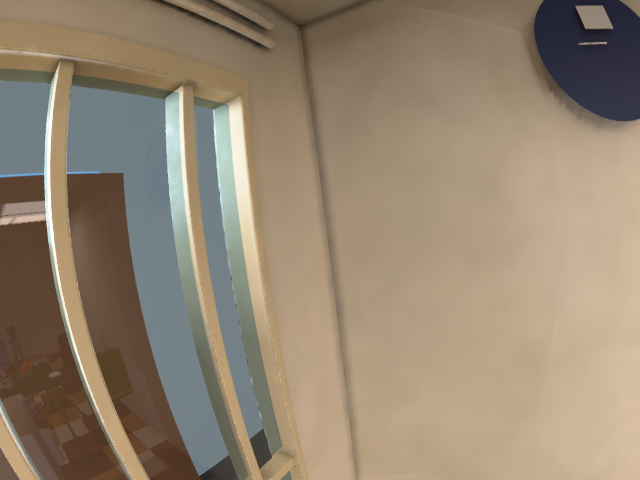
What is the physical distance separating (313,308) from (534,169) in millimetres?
789

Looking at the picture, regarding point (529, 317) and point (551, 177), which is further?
point (529, 317)

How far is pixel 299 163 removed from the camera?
3.110 feet

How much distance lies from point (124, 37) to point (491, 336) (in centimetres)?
122.0

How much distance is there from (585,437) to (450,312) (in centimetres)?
74.4

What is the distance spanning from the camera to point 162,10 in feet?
1.652

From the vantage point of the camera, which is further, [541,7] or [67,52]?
[541,7]

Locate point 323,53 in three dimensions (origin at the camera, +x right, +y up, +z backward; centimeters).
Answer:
(1.3, 68.2, -97.3)

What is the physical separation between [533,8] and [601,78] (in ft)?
1.012

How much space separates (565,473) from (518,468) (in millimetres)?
213

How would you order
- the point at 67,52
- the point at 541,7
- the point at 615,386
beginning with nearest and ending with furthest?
1. the point at 67,52
2. the point at 541,7
3. the point at 615,386

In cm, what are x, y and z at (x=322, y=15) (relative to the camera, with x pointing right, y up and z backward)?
(0.9, 84.8, -93.6)

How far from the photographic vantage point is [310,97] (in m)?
1.026

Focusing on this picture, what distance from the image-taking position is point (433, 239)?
2.853ft

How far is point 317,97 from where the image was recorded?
3.317ft

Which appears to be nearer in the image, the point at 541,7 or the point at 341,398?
the point at 541,7

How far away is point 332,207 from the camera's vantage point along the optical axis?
103.6cm

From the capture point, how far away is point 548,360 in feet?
2.299

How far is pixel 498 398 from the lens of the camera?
2.596 ft

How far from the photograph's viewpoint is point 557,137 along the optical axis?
24.94 inches

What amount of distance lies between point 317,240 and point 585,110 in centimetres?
94.3

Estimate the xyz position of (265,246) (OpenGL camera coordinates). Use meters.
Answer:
(-0.142, -0.017, -0.789)

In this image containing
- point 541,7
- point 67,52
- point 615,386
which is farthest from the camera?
point 615,386
